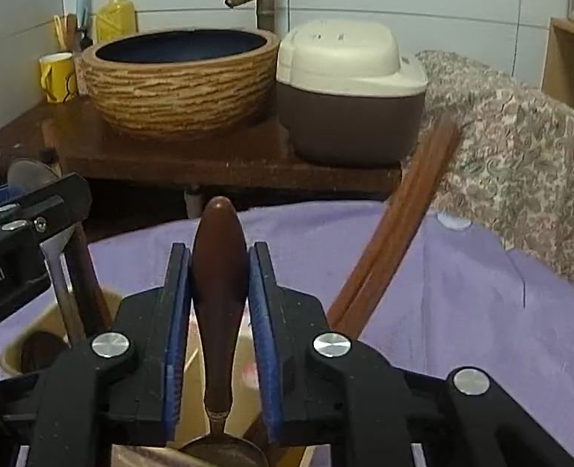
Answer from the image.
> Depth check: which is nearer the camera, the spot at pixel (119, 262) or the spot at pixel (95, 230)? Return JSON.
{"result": "spot at pixel (119, 262)"}
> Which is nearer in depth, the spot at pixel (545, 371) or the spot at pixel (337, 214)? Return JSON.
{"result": "spot at pixel (545, 371)"}
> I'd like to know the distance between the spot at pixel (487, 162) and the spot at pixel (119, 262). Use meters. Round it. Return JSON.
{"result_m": 0.54}
